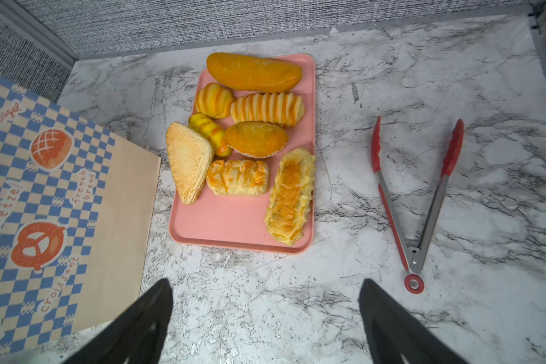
Would a sideways shift to the camera's right take the gripper away from or toward the ridged pastry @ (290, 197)?
[A] toward
[B] away from
-> [A] toward
To crop the ridged pastry out of the photo while keeping the long loaf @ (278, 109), which edge should you trim from: bottom or top?
[A] top
[B] bottom
-> [B] bottom
If the gripper ignored the item closer to the image's bottom edge, which of the long loaf or the ridged pastry would it pick?
[A] the long loaf
[B] the ridged pastry
-> [A] the long loaf
